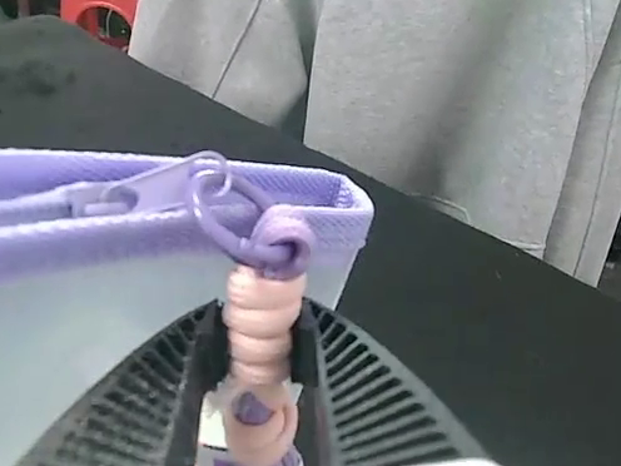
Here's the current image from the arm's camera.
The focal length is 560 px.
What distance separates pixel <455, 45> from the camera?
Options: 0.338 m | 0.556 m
0.556 m
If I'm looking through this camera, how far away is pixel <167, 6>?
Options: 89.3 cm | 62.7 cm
62.7 cm
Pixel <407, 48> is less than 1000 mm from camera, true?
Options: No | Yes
Yes
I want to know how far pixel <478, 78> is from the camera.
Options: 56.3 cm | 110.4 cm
56.3 cm
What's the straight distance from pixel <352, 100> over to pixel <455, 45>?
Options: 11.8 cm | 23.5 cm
11.8 cm
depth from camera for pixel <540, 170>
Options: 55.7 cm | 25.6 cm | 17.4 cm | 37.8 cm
55.7 cm
